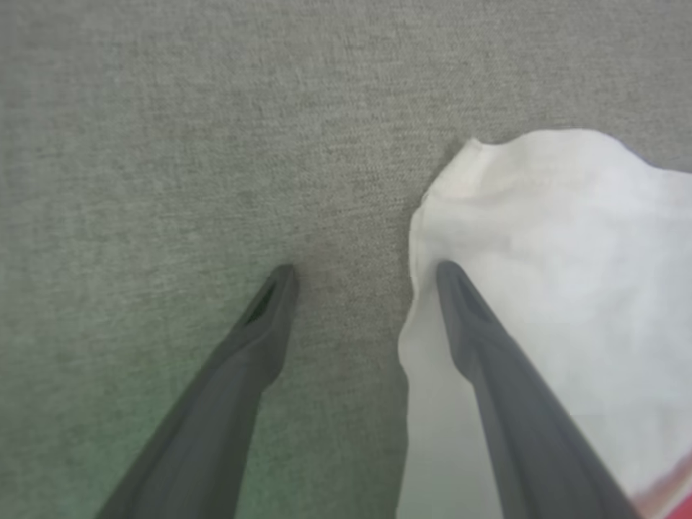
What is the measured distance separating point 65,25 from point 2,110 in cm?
3.0

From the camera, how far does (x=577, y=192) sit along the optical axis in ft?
0.36

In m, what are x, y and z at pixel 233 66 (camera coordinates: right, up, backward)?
(-0.033, 0.057, -0.106)

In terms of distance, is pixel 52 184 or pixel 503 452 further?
pixel 52 184

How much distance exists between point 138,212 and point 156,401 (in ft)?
0.17

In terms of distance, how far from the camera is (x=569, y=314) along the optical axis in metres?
0.11

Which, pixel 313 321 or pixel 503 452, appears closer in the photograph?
pixel 503 452

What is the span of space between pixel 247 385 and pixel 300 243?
43 mm

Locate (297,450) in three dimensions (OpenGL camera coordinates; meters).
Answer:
(-0.013, -0.053, -0.101)

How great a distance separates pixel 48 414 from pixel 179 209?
2.42 inches

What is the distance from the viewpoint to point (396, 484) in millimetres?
103

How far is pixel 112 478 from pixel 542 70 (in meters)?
0.18

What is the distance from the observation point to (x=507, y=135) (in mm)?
112

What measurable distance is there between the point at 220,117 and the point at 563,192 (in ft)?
0.36

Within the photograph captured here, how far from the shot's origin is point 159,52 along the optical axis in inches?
4.12

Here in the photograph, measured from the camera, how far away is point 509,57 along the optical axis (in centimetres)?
11.5

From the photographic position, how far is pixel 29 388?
9.5 cm

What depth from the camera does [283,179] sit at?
0.344 feet

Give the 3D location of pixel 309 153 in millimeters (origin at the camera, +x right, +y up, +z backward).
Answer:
(-11, 32, -106)

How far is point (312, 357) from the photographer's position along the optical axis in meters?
0.10

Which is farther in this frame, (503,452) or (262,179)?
(262,179)
